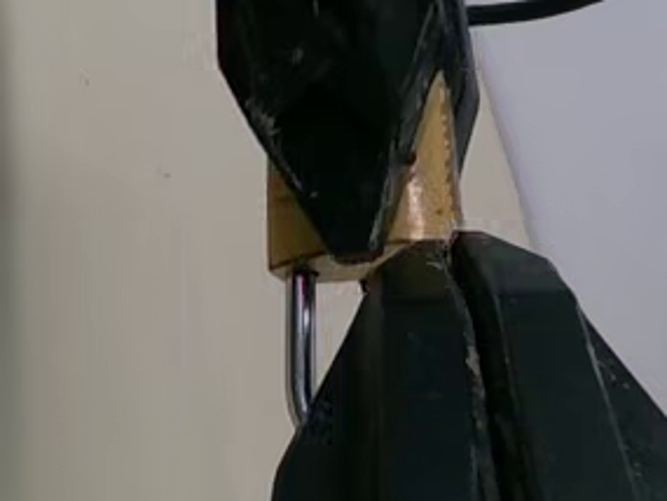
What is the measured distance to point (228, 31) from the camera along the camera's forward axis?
0.355 feet

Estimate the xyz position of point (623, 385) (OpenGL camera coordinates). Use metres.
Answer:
(0.023, -0.011, -0.074)

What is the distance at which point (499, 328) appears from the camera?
0.241 ft

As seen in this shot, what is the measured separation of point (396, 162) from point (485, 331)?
31mm

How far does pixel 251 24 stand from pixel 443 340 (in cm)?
5.0

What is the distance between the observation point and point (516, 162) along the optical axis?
0.779 meters

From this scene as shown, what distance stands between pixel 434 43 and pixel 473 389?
0.048 metres

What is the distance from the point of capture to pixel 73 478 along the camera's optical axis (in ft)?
0.887

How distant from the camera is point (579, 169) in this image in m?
0.743

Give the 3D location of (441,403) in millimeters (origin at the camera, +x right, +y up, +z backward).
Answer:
(8, -11, -68)

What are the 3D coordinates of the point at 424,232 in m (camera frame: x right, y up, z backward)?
(0.010, 0.002, -0.104)

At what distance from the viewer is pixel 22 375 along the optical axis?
0.882 ft

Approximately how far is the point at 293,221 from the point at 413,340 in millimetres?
35

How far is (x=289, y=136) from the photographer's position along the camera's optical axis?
10.3cm

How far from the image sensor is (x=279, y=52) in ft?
0.343

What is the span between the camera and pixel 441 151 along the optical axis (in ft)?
0.355
